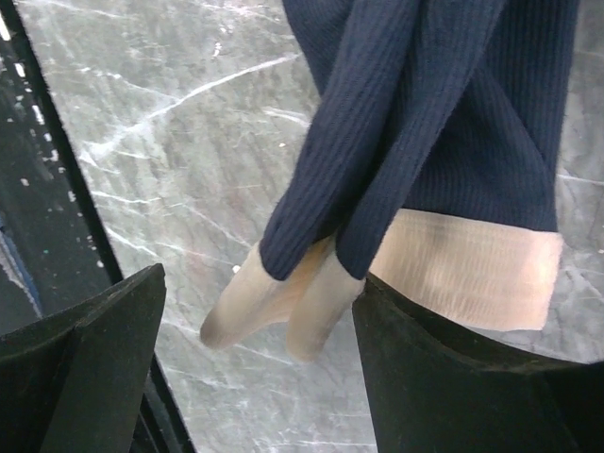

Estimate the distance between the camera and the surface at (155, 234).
About 8.1in.

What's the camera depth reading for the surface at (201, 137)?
About 7.0in.

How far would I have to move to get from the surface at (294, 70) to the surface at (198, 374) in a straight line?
About 7.1in.

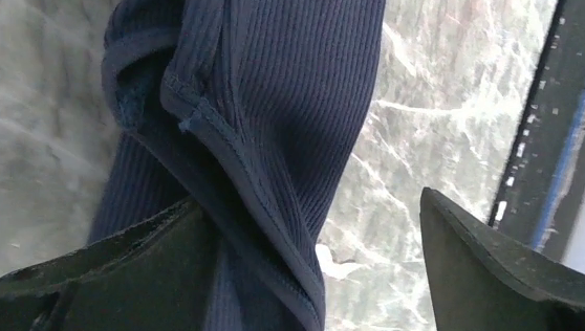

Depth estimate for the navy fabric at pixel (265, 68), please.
About 5.4in.

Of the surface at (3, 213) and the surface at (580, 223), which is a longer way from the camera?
The surface at (580, 223).

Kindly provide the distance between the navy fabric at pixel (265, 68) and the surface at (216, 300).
About 3.0in.

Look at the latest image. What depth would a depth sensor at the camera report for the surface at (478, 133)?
About 9.7in.

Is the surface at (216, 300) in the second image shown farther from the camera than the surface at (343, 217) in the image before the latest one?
Yes.

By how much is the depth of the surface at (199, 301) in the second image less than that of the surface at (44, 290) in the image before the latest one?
4.4in.

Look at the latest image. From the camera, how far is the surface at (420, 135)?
About 8.6in.

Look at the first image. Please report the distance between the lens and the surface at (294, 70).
About 6.2in.

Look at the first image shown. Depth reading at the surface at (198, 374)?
About 9.5in.

